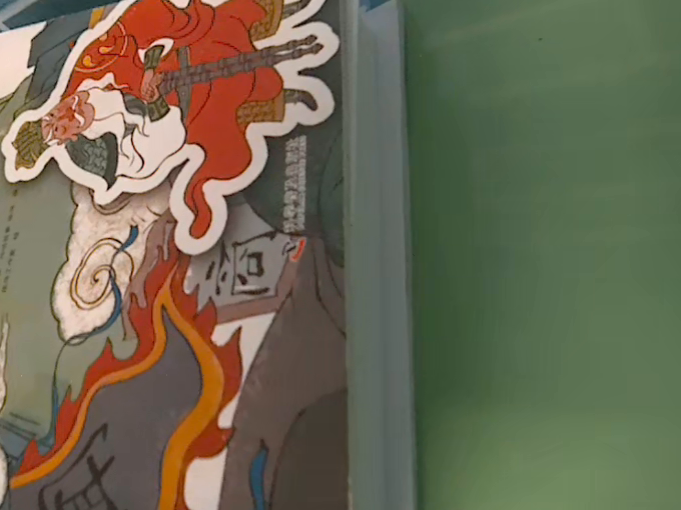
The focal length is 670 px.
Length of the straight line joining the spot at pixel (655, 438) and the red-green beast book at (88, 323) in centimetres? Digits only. 13.0
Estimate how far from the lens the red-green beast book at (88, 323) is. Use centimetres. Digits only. 18.7
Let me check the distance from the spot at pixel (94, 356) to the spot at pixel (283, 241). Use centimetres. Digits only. 6.1
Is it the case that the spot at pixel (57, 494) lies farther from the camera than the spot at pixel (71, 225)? no
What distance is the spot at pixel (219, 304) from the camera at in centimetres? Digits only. 17.7
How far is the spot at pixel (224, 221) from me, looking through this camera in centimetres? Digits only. 18.5
